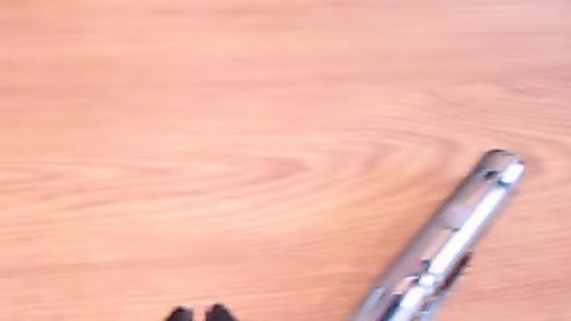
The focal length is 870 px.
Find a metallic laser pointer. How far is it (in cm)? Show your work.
Position in the image: (435, 262)
Endpoints: (410, 243), (456, 278)
Apparent size = sqrt((456 - 410)^2 + (278 - 243)^2) = 58 px
Actual size: about 1.8 cm
Depth = focal length * actual size / apparent size = 870 * 1.8 / 58 = 27.0 cm
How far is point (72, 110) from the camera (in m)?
0.372
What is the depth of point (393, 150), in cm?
34.6
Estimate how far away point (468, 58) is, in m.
0.398
